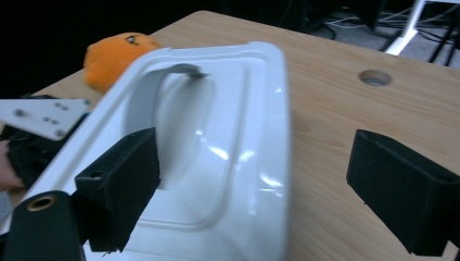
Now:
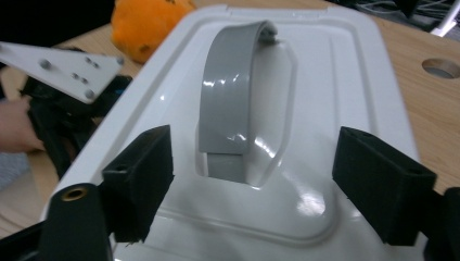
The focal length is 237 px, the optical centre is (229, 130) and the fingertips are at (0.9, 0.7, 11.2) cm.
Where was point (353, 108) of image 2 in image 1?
[255, 122]
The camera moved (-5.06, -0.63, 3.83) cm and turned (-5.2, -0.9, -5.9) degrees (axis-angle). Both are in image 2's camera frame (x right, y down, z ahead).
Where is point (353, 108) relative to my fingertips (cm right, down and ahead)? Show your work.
Match in image 1: (255, 122)
Lens distortion: small
Without the rotation = (255, 122) rotated by (5.2, 0.9, 5.9) degrees = (261, 103)
Disparity in x = 261 - 353 = -92 px
Pixels from centre = 261 - 229 = 32 px
Depth = (focal length * move right - pixels from centre * move ahead) / disparity = (237 * (-5.06) - 32 * 3.83) / (-92) = (-1199.22 - 122.56) / (-92) = -1321.78 / (-92) = 14.4 cm
Right of the camera = (x - centre x) * depth / focal length = (353 - 229) * 14.4 / 237 = 7.5 cm
Down from the camera = (y - centre y) * depth / focal length = (108 - 130) * 14.4 / 237 = -1.3 cm
From the fingertips = (right, down, depth) - fingertips = (7.5, -1.3, 14.4) - (0.9, 0.7, 11.2) = (6.6, -2.0, 3.2) cm
Between the fingers? no
